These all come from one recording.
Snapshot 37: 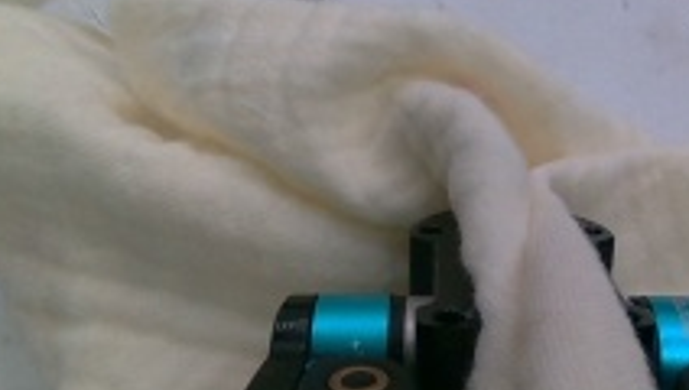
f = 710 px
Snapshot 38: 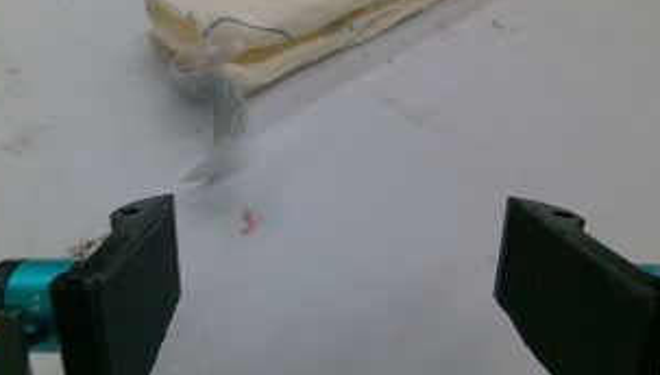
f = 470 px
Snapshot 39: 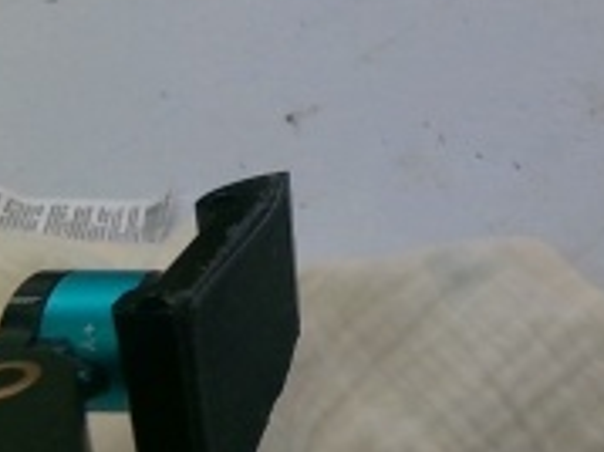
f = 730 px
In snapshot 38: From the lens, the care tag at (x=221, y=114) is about 195 millimetres away.
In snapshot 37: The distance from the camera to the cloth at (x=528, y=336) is 73 millimetres.
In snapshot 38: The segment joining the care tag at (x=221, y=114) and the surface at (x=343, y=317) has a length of 100 millimetres.
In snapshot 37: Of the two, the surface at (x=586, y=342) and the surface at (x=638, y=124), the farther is the surface at (x=638, y=124).
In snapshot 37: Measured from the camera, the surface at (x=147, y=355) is 111 millimetres away.
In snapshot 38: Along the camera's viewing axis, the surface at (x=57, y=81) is 214 millimetres out.
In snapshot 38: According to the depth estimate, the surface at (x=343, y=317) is 146 millimetres from the camera.
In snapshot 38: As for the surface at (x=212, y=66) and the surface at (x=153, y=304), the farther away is the surface at (x=212, y=66).
